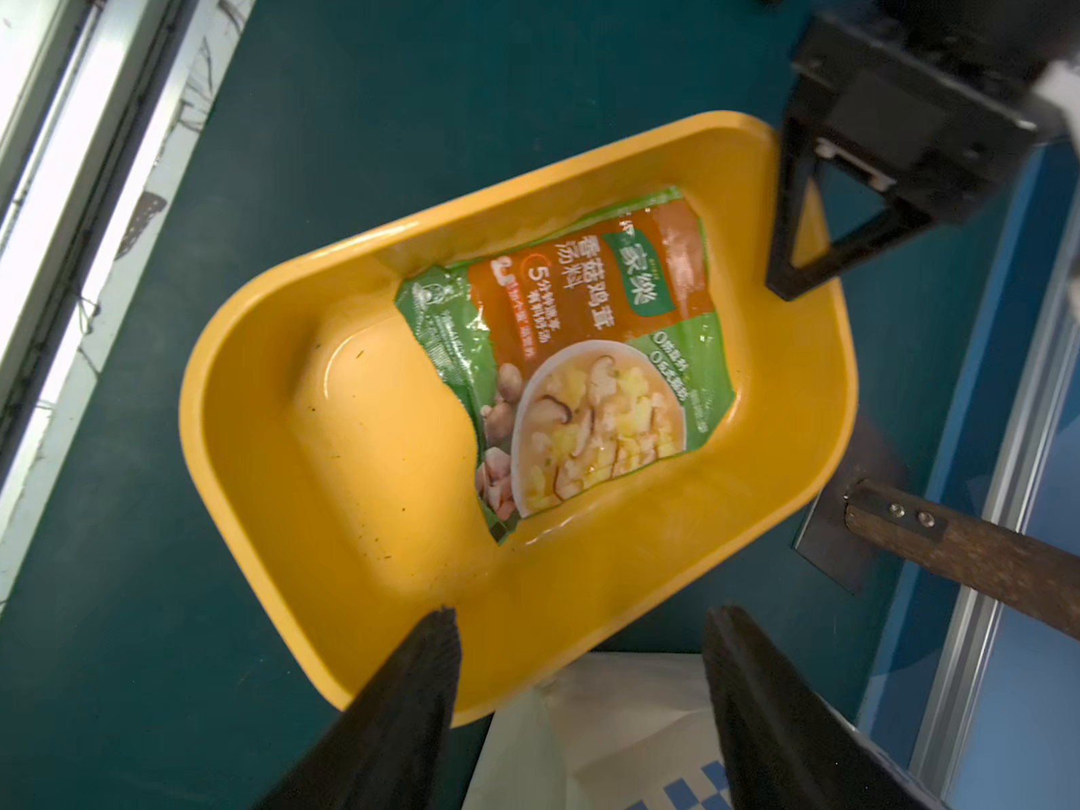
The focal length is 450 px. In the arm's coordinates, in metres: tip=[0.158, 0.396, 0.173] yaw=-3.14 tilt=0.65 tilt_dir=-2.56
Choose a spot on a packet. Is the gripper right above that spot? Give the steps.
Packet: pixel (592, 366)
Going straight down, the gripper lands at: (411, 460)
Offset right in the image ≈ 0.083 m
Offset up in the image ≈ 0.042 m
Image right, in the arm's axes = (cos(yaw), sin(yaw)) = (cos(-3.14), sin(-3.14)) = (-1.000, -0.002)
Image up, in the arm's axes = (-sin(yaw), cos(yaw)) = (0.002, -1.000)
Move = offset right × image right + offset up × image up = 0.083 × (-1.000, -0.002) + 0.042 × (0.002, -1.000) = (-0.083, -0.042) m
Target = tip + move = (0.158, 0.396) + (-0.083, -0.042) = (0.075, 0.354) m
Distance to move = √((-0.083)² + (-0.042)²) = 0.093 m
Lined up (within 0.02 m)? 0.093 ≥ 0.02, so no
